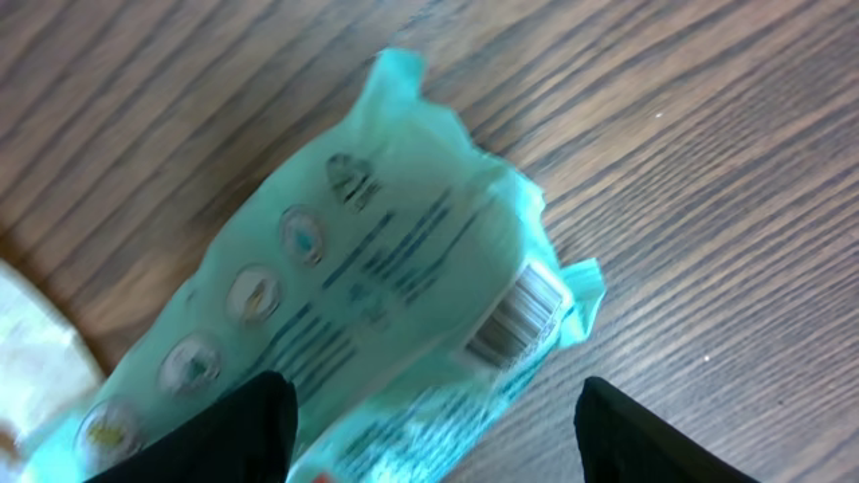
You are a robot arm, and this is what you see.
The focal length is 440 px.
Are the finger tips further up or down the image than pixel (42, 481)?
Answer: up
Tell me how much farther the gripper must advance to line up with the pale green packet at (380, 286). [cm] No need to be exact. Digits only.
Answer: 1
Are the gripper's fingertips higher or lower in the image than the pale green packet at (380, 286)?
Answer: lower
